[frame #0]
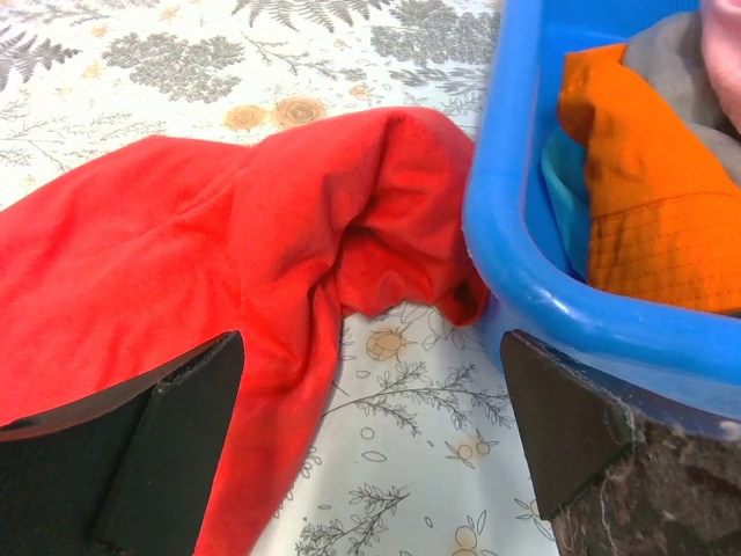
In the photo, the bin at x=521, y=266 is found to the right of the gripper.
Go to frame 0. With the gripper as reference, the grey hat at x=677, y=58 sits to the right.
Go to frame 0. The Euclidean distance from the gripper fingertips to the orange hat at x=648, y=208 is 5.3 inches.
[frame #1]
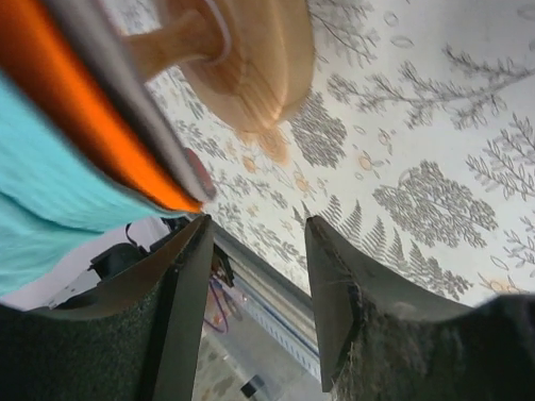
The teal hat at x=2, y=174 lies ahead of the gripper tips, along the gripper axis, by 1.0 inches.
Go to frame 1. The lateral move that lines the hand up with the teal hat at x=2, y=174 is 4.2 inches to the left.
